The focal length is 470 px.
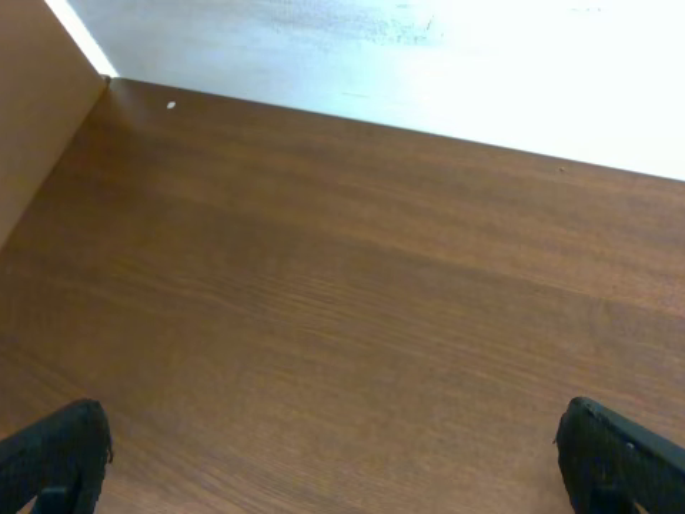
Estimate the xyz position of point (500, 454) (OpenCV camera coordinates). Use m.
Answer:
(0.130, 0.163, 0.381)

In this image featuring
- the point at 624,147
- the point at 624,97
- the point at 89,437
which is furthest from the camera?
the point at 624,147

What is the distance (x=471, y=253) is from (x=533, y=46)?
191 millimetres

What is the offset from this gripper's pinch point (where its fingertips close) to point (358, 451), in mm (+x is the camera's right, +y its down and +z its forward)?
(16, 131, 297)

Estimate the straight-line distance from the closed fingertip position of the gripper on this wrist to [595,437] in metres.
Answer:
0.049

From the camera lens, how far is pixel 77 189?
1.783 feet

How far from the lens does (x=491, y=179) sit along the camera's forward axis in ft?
1.620

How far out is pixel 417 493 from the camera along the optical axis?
1.229 ft

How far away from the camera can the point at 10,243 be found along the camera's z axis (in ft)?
1.705

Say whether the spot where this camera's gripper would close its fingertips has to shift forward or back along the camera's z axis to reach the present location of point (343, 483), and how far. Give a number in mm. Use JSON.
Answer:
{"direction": "forward", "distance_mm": 287}

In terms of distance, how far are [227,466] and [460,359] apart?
0.224 meters

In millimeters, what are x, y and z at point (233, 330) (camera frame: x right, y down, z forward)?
(-106, 71, 449)

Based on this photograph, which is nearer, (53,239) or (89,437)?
(89,437)

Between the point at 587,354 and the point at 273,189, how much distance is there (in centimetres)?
35.2

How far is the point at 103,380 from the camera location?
1.444 feet

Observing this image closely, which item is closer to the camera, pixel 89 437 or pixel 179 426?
pixel 89 437

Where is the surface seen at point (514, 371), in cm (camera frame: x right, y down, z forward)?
(15.2, 10.2, 40.9)

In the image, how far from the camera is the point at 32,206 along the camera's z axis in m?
0.539

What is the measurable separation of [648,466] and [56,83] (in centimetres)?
66.2

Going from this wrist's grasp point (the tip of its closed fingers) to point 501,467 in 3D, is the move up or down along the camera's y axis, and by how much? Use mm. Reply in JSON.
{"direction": "down", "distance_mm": 138}

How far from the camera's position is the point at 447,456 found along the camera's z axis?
38.5 cm

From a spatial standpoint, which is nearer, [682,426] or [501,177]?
[682,426]

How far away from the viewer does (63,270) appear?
1.631 ft

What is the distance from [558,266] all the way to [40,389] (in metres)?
0.515

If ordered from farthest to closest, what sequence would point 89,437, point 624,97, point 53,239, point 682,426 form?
point 53,239 → point 624,97 → point 682,426 → point 89,437

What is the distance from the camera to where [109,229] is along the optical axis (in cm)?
51.4

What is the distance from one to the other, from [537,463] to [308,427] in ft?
0.628
